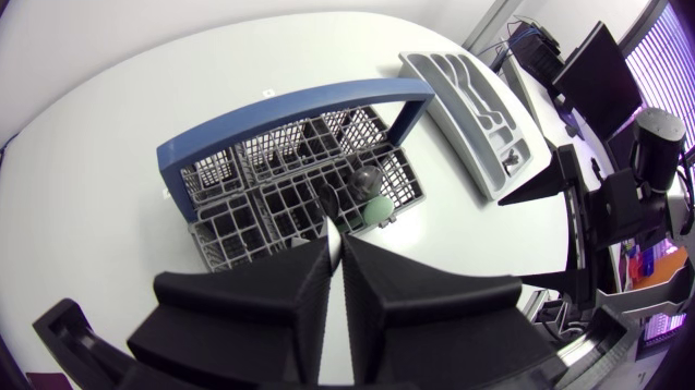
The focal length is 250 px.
Q1. Is the point at 255,229 more remote from the camera than the point at 167,48?
A. Yes B. No
A1. B

Q2. Range to the point at 223,220?
A. 6.9 centimeters B. 11.3 centimeters C. 18.5 centimeters
A2. C

Q3. Quick one: depth of the point at 296,32?
A. 30.0 centimeters B. 19.0 centimeters C. 47.3 centimeters D. 12.1 centimeters
A3. C

Q4. How far does the point at 176,227 sit from the point at 380,70?
A. 49.5 centimeters B. 77.0 centimeters C. 119.8 centimeters D. 186.2 centimeters
A4. A

Q5. Say which is nearer to the lens: the point at 468,184 or the point at 176,227.
A. the point at 468,184 B. the point at 176,227
A5. B

